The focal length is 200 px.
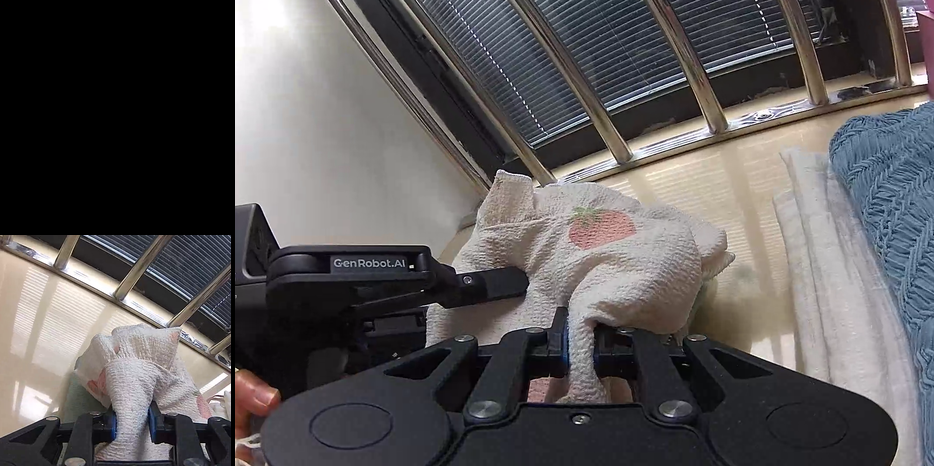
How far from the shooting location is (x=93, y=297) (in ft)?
1.19

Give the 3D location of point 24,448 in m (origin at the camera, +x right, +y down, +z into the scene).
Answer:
(-0.035, 0.036, 0.064)

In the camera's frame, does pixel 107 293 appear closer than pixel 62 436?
No

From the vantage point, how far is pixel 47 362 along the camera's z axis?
23.8 cm

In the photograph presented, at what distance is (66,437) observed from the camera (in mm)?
90

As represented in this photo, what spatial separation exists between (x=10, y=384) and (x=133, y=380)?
0.14 meters

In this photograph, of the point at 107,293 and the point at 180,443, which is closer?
the point at 180,443

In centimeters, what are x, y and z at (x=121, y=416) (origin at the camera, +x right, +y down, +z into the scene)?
(0.3, 3.9, 11.6)

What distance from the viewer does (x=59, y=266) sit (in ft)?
1.13

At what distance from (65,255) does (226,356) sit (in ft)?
1.54

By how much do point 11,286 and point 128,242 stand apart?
229mm

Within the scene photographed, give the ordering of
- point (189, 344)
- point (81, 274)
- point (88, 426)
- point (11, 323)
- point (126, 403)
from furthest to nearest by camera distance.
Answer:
1. point (189, 344)
2. point (81, 274)
3. point (11, 323)
4. point (126, 403)
5. point (88, 426)

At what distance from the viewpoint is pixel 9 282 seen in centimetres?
28.1

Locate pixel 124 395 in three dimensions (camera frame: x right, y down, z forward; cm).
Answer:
(0.5, 2.8, 12.4)

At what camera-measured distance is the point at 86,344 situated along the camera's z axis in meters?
0.29

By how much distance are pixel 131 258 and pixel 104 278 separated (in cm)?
6.8

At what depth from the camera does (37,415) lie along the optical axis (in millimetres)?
193

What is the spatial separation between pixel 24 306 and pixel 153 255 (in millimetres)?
223

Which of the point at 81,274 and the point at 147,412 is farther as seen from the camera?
the point at 81,274

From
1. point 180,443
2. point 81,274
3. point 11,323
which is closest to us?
point 180,443

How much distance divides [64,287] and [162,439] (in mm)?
313

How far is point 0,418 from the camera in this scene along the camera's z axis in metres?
0.17

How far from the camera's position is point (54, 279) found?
0.34 metres
